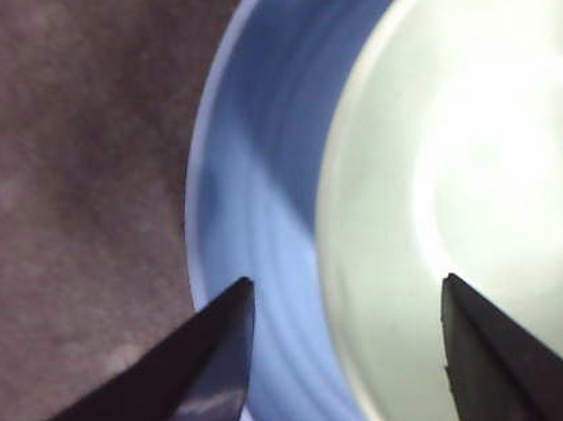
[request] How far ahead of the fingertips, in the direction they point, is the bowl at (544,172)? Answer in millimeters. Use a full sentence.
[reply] The forward distance from the fingertips along the tool axis to the bowl at (544,172) is 62 millimeters.
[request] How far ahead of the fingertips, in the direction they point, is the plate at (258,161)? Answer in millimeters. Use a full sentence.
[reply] The forward distance from the fingertips along the tool axis to the plate at (258,161) is 40 millimeters.
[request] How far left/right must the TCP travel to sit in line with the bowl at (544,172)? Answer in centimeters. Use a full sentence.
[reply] The lateral offset of the bowl at (544,172) from the gripper fingertips is 5.6 centimeters to the right.
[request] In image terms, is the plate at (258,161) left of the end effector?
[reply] Yes
